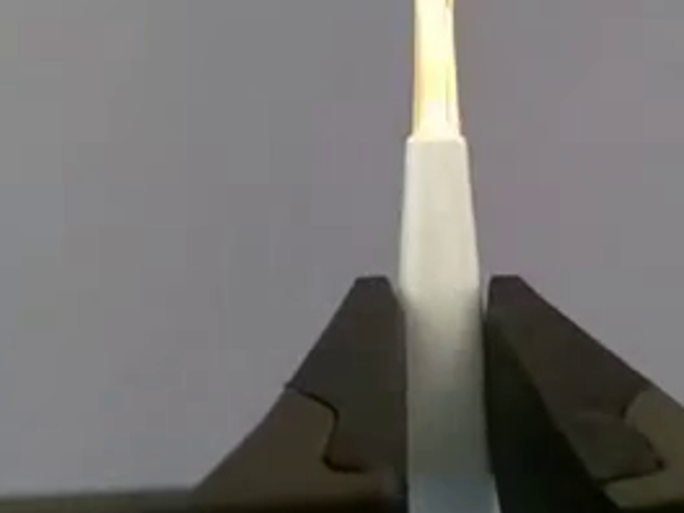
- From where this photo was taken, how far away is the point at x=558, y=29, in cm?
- 24.4 centimetres
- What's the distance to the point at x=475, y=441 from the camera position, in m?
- 0.099 metres
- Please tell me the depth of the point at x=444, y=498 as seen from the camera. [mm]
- 97 millimetres
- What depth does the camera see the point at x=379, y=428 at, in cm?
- 7.0 centimetres
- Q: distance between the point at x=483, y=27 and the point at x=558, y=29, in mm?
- 22 millimetres
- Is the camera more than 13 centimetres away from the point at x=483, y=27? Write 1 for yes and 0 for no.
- 1
